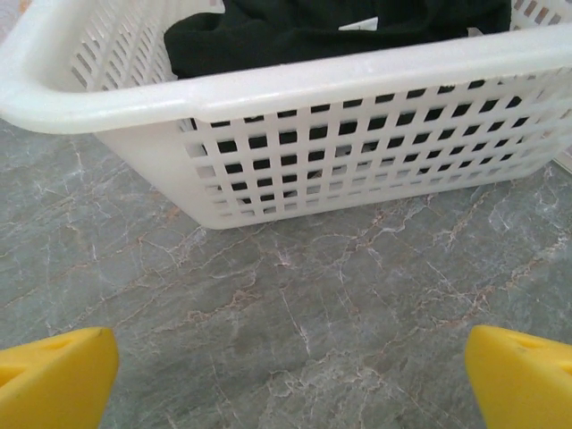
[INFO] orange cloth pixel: No orange cloth in view.
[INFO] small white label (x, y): column 357, row 25
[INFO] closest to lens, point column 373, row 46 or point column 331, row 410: Point column 331, row 410.
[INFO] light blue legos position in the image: Not found.
